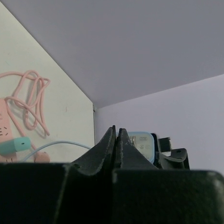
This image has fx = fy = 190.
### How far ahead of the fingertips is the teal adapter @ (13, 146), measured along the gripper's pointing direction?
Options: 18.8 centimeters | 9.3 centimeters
9.3 centimeters

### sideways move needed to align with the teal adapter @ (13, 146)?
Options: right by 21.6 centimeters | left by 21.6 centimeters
left by 21.6 centimeters

